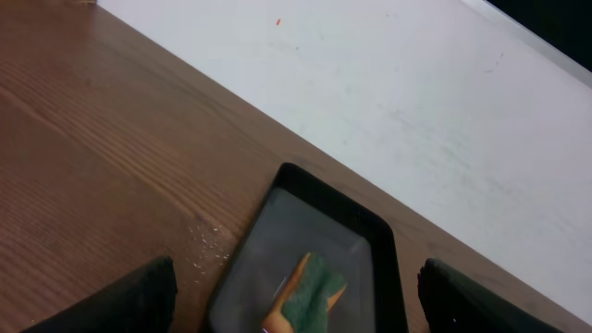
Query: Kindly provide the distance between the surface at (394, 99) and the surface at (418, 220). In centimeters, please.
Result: It comes to 25.1 centimeters.
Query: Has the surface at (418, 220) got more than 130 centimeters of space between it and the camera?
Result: No
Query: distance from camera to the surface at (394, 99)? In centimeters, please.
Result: 55.8 centimeters from the camera.
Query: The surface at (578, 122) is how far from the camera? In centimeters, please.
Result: Somewhere near 51.6 centimeters.
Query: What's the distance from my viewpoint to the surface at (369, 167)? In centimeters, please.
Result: Approximately 62.3 centimeters.
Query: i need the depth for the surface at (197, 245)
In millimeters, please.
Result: The camera is 293 millimeters from the surface at (197, 245).
